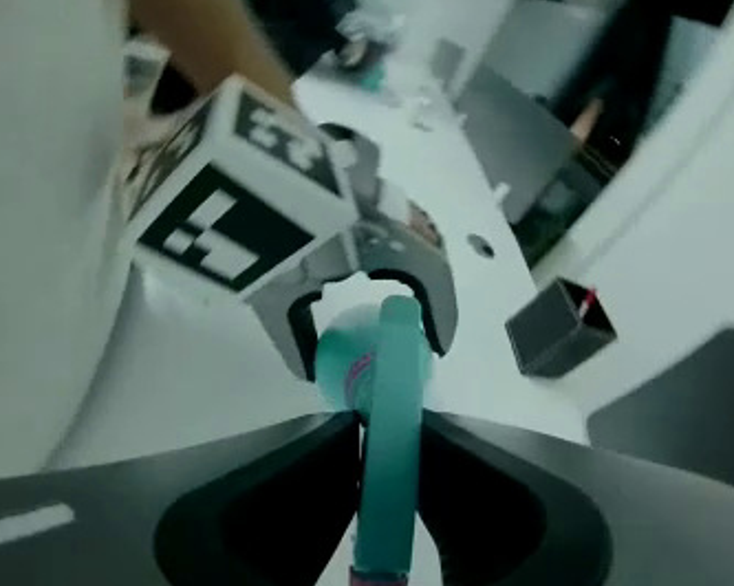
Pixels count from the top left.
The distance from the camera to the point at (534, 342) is 16.5 inches.
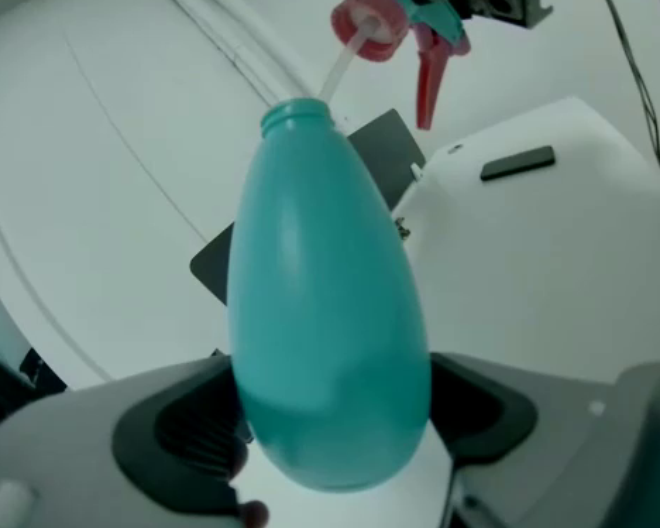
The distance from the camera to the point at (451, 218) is 15.3 inches.
